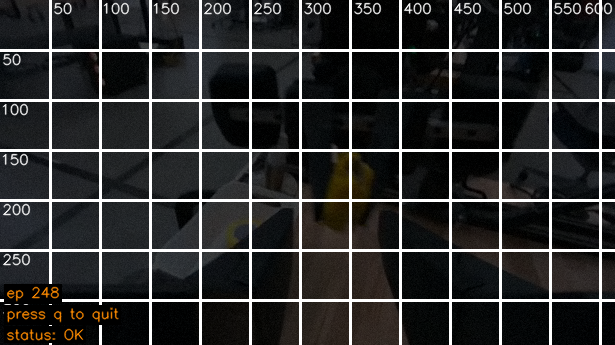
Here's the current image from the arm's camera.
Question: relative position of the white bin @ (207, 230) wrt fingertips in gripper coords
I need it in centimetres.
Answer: 17.3 to the left; 19.5 down; 33.6 forward

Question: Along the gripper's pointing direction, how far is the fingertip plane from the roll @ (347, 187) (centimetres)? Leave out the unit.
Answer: 2.6

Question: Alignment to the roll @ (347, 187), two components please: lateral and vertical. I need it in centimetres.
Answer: 0.6 to the right; 0.6 up

